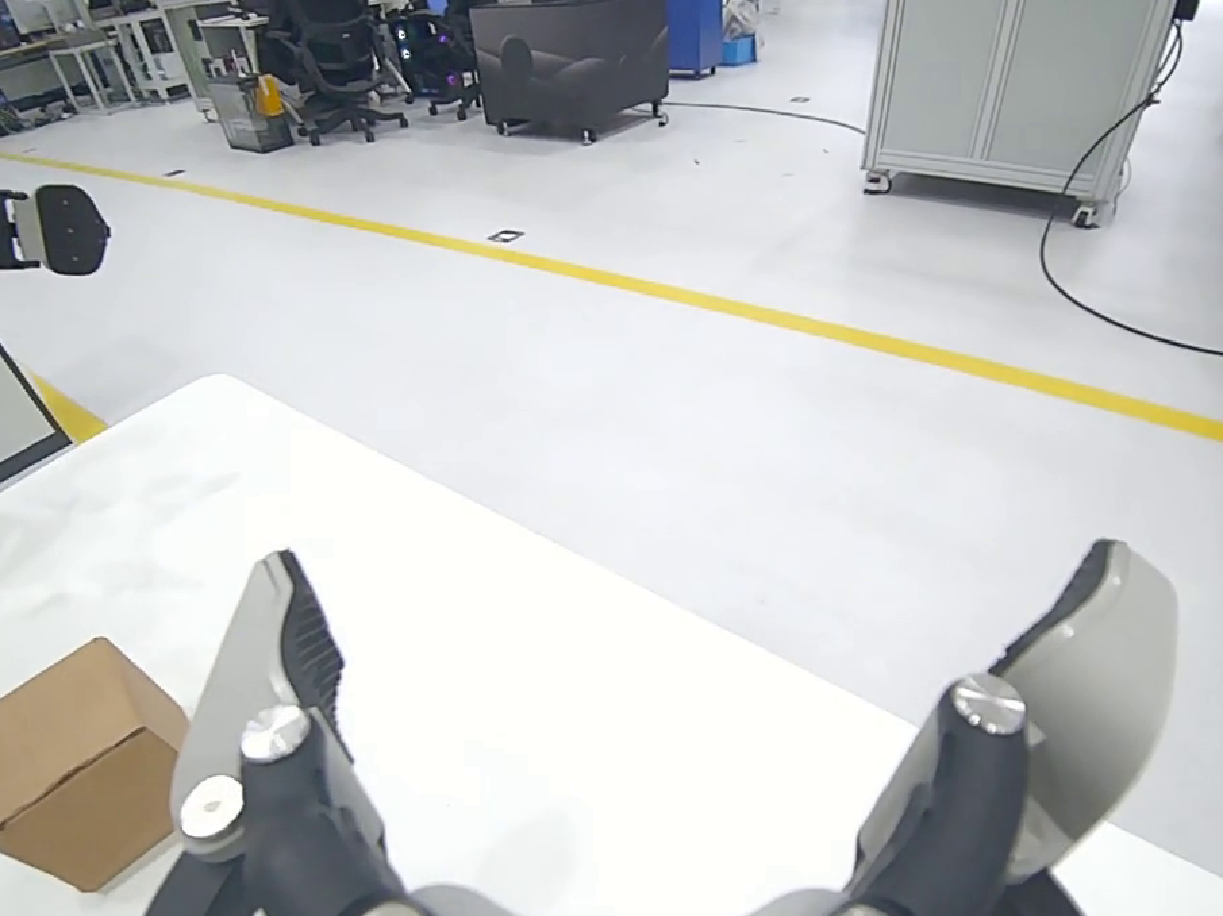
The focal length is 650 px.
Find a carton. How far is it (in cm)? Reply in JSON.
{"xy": [73, 758], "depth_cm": 29.5}
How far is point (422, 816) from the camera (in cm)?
35.2
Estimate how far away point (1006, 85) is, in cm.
230.4
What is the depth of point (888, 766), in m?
0.353
